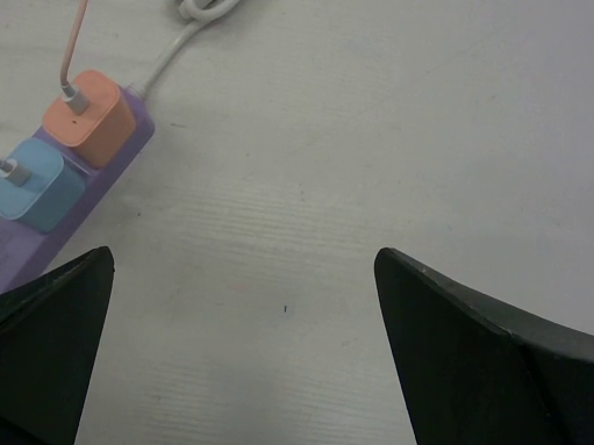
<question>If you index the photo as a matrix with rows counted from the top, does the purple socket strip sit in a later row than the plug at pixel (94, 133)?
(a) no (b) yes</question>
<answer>(b) yes</answer>
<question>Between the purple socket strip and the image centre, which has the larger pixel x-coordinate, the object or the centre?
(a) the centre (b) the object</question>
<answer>(a) the centre</answer>
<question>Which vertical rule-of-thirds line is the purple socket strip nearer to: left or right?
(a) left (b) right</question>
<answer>(a) left</answer>
